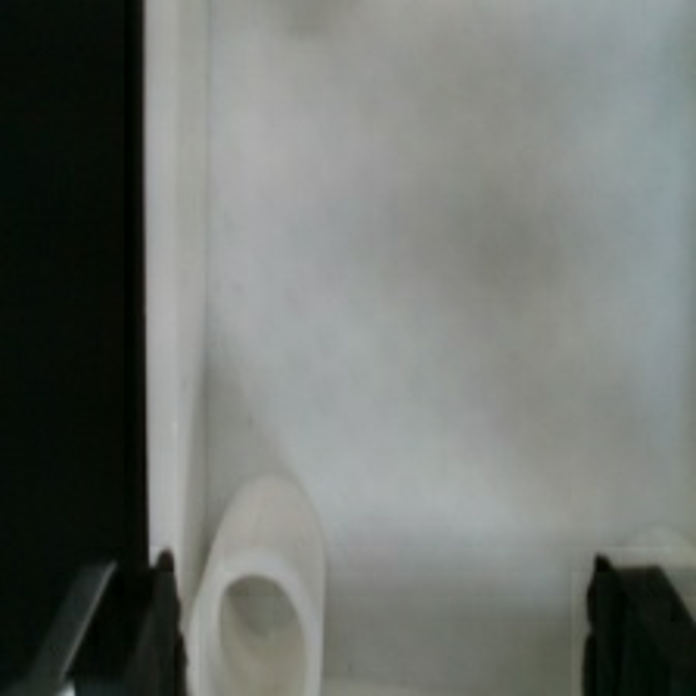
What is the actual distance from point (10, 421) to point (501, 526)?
0.145 m

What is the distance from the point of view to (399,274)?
13.6cm

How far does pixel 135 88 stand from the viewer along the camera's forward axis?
0.131 metres

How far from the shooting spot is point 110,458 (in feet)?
0.474

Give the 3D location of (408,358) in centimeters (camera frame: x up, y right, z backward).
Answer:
(-0.3, 1.6, -13.9)

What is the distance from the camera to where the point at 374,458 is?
144mm

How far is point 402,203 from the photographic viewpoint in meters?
0.133

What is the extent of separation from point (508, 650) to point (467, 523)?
2.8 cm

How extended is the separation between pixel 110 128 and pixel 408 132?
0.080 metres

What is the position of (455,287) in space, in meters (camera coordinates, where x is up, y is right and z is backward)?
(0.009, 0.028, -0.136)

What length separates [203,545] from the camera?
143mm

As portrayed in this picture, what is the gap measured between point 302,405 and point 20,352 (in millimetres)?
81

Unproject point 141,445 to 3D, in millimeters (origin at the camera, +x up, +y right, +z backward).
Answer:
(-17, -62, -144)

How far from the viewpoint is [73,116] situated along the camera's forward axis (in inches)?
5.20

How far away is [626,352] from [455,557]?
0.192ft

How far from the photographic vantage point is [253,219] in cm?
13.4

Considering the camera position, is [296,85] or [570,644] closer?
[296,85]

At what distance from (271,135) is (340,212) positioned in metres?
0.021

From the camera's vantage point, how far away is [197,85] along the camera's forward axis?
122 millimetres
